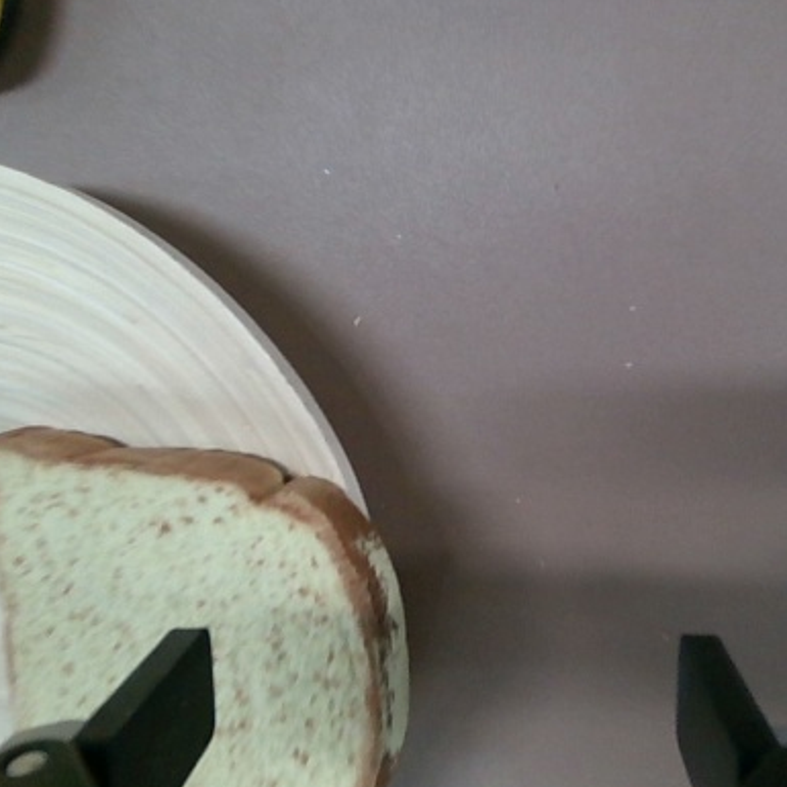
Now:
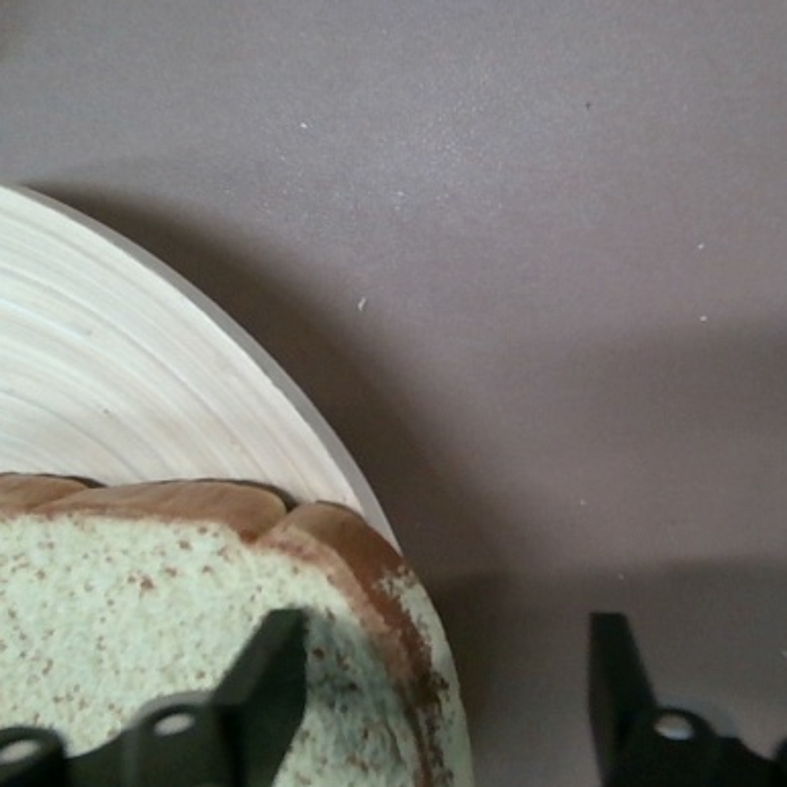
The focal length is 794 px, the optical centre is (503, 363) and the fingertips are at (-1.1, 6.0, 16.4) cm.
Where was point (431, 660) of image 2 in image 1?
[387, 606]
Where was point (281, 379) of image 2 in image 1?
[291, 376]
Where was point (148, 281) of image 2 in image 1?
[191, 285]
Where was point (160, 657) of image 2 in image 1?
[169, 587]
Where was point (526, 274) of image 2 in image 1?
[492, 314]
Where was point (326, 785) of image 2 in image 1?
[294, 696]
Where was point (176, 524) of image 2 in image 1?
[197, 482]
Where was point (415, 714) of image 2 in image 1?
[372, 644]
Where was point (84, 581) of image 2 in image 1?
[111, 521]
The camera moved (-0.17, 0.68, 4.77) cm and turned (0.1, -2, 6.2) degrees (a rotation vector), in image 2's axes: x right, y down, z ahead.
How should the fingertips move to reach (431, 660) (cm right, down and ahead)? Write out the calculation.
Match in image 1: (387, 606)
Lens distortion: small
Without the rotation = (387, 606) rotated by (-0.1, 2, -6.2) degrees = (442, 616)
Shift in y = 616 - 660 = -44 px
Pixels from centre = 616 - 363 = 253 px
Depth = (focal length * move down - pixels from centre * move ahead) / shift = (794 * 0.68 - 253 * 4.77) / (-44) = (539.92 - 1206.81) / (-44) = -666.89 / (-44) = 15.2 cm
Right of the camera = (x - centre x) * depth / focal length = (431 - 503) * 15.2 / 794 = -1.4 cm
Down from the camera = (y - centre y) * depth / focal length = (660 - 363) * 15.2 / 794 = 5.7 cm
From the fingertips = (right, down, depth) - fingertips = (-1.4, 5.7, 15.2) - (-1.1, 6.0, 16.4) = (-0.3, -0.3, -1.2) cm
Is that point where the fingertips would close? yes
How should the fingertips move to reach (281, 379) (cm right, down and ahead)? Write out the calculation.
Match in image 1: (291, 376)
Lens distortion: small
Without the rotation = (291, 376) rotated by (-0.1, 2, -6.2) degrees = (323, 398)
Shift in x = 323 - 281 = 42 px
Pixels from centre = 323 - 503 = -180 px
Depth = (focal length * move right - pixels from centre * move ahead) / shift = (794 * (-0.17) - (-180) * 4.77) / 42 = (-134.98 - (-858.6)) / 42 = 723.62 / 42 = 17.2 cm
Right of the camera = (x - centre x) * depth / focal length = (281 - 503) * 17.2 / 794 = -4.8 cm
Down from the camera = (y - centre y) * depth / focal length = (379 - 363) * 17.2 / 794 = 0.3 cm
From the fingertips = (right, down, depth) - fingertips = (-4.8, 0.3, 17.2) - (-1.1, 6.0, 16.4) = (-3.7, -5.7, 0.8) cm
Is that point where the fingertips would close? no
